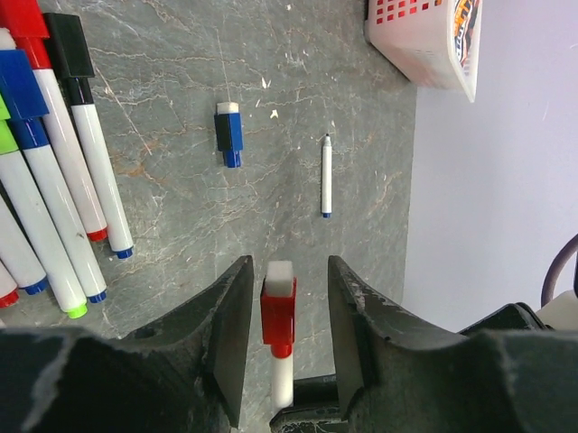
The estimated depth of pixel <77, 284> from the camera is fifteen centimetres.
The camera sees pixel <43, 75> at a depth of thirteen centimetres.
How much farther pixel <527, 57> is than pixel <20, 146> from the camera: fifty centimetres.
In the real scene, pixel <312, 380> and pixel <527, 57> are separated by seventy-two centimetres, point to point.
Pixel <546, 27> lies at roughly sixty-two centimetres from the camera.
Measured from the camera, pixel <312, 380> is seventeen centimetres away.
